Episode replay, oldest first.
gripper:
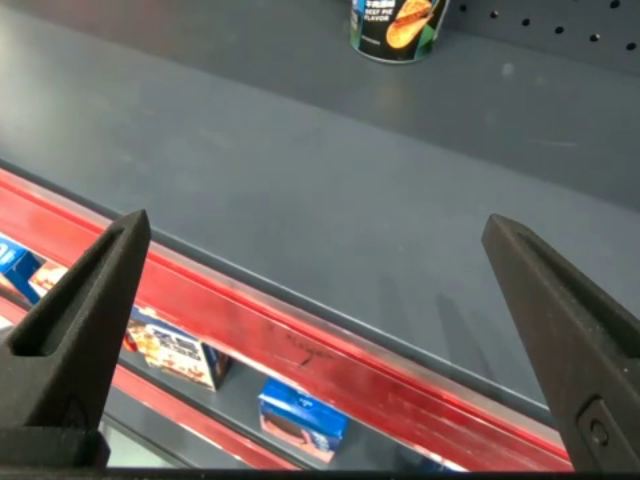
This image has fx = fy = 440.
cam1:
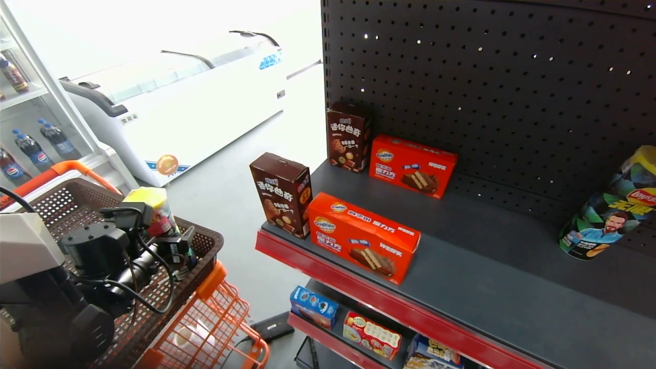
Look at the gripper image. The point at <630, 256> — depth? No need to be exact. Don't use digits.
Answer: Twenty-one centimetres.
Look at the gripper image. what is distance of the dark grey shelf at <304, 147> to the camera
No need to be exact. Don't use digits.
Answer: Twenty-three centimetres.
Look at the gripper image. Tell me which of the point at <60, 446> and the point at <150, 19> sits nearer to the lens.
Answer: The point at <60, 446>.
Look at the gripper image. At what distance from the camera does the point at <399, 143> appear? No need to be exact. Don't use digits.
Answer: Twenty-three centimetres.
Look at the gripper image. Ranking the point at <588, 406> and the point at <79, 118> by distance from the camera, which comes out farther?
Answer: The point at <79, 118>.
